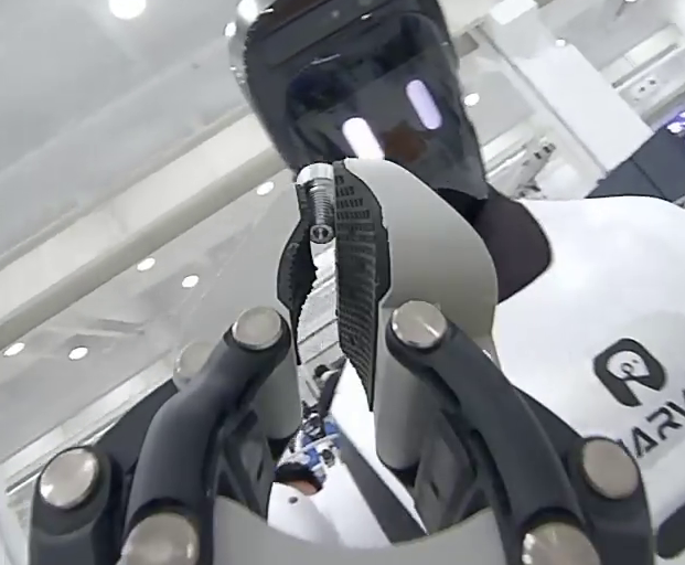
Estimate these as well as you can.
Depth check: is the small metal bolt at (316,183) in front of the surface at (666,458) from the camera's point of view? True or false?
True.

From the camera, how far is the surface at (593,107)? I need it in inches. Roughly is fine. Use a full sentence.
Seen from the camera, the surface at (593,107) lies at a depth of 167 in.

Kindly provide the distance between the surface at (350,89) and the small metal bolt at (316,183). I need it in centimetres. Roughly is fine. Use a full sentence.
The direct distance between the surface at (350,89) and the small metal bolt at (316,183) works out to 24 cm.

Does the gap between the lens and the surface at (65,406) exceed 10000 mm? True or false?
False.

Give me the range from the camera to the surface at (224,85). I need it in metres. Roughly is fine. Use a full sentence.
The camera is separated from the surface at (224,85) by 4.38 m.

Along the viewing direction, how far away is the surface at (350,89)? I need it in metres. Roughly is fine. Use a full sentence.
Relative to the camera, the surface at (350,89) sits at a depth of 0.34 m.

